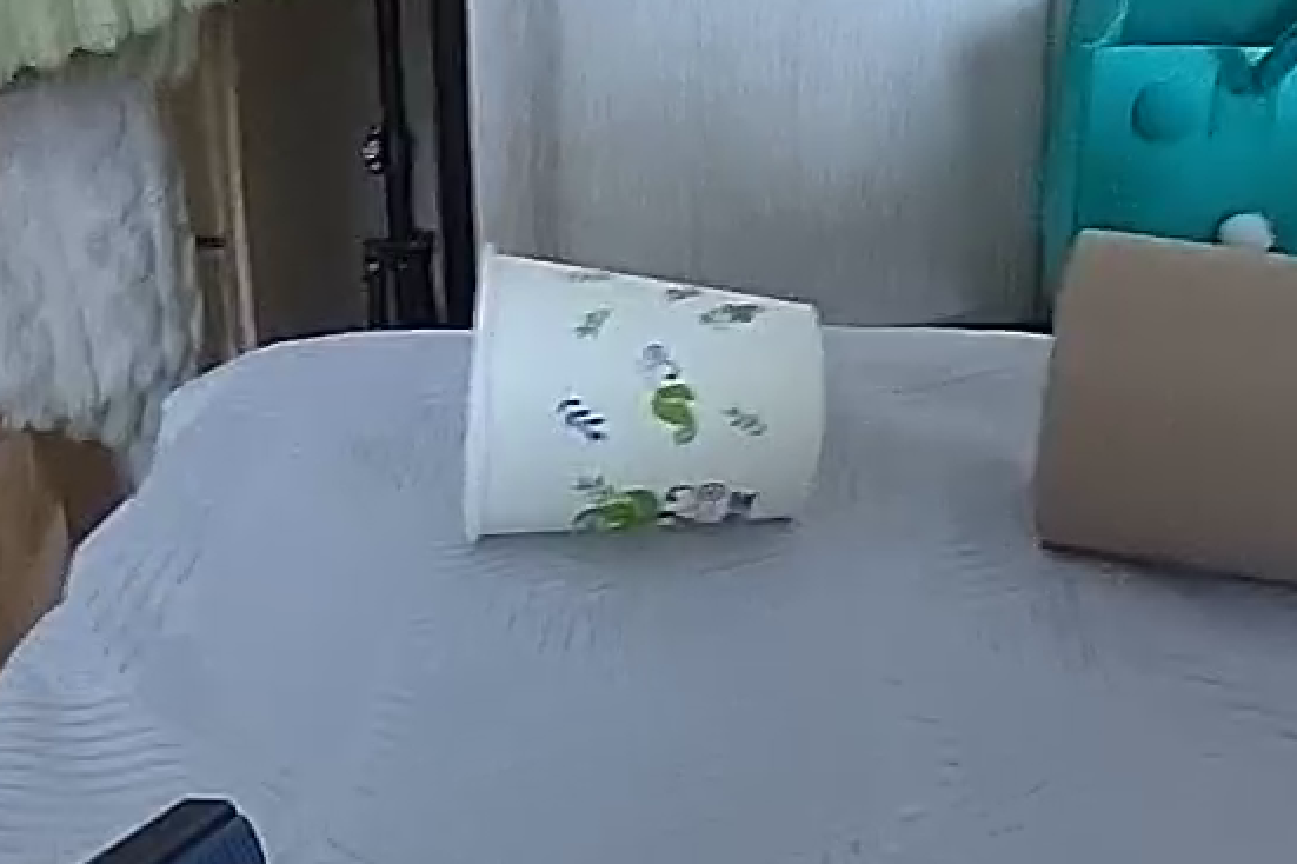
Would you say the white paper cup at (x=624, y=406) is farther from the viewer than the teal bag at (x=1213, y=97), or closer to the viewer?
Closer
In the photo, is the teal bag at (x=1213, y=97) further right or further left than the white paper cup at (x=624, y=406)?
Right
Does the width of the white paper cup at (x=624, y=406) fall short of 4 cm?
No
With respect to the white paper cup at (x=624, y=406), does the teal bag at (x=1213, y=97) appear down or up in the frame?
Up
